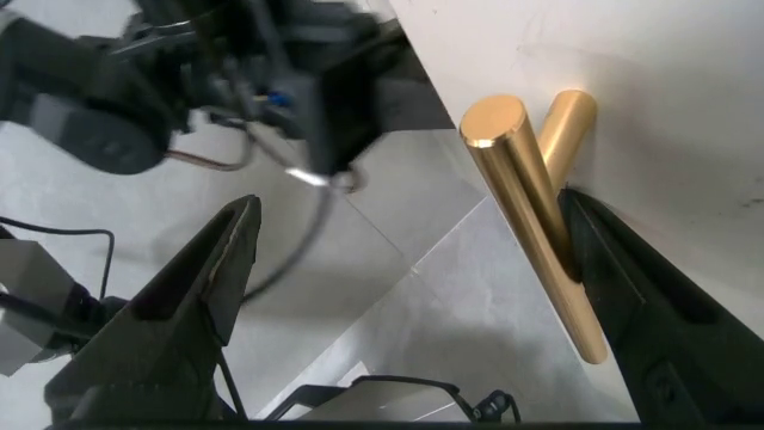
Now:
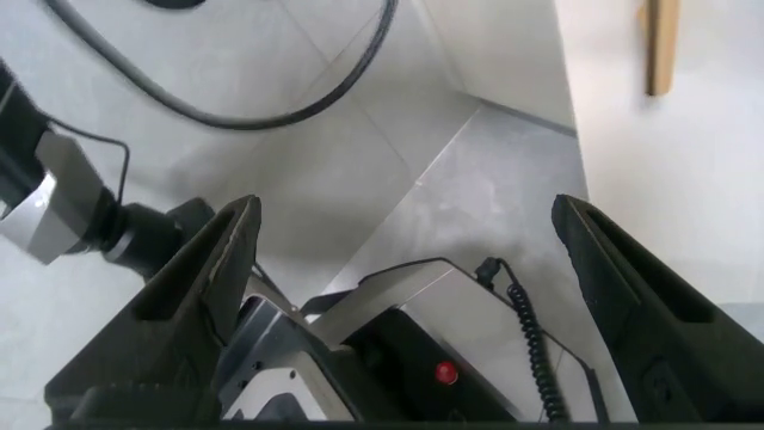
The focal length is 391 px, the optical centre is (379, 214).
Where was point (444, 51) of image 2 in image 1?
[448, 142]
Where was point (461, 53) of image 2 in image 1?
[467, 144]
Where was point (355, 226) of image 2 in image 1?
[341, 311]
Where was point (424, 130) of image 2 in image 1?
[422, 218]
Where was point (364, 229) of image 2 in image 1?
[352, 314]
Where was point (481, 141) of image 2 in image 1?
[486, 234]
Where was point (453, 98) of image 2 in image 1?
[457, 185]
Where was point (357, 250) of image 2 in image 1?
[344, 332]
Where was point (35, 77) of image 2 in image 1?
out of view
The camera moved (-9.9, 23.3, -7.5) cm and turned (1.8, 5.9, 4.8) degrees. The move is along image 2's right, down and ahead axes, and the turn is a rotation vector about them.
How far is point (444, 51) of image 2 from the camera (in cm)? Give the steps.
Match in image 1: (448, 142)
Lens distortion: small
With the camera's turn undone = (448, 142) rotated by (-1.8, -5.9, -4.8) degrees = (401, 152)
Parallax in y = 152 - 51 = 101 px
Pixels from centre = 152 - 214 = -62 px
Depth = (focal length · move down - pixels from centre · move ahead) / parallax = (391 · 23.3 - (-62) · (-7.5)) / 101 = (9110.3 - 465) / 101 = 8645.3 / 101 = 85.6 cm
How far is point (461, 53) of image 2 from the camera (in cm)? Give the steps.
Match in image 1: (467, 144)
Lens distortion: small
With the camera's turn undone = (467, 144) rotated by (-1.8, -5.9, -4.8) degrees = (420, 152)
Parallax in y = 152 - 53 = 99 px
Pixels from centre = 152 - 214 = -62 px
Depth = (focal length · move down - pixels from centre · move ahead) / parallax = (391 · 23.3 - (-62) · (-7.5)) / 99 = (9110.3 - 465) / 99 = 8645.3 / 99 = 87.3 cm
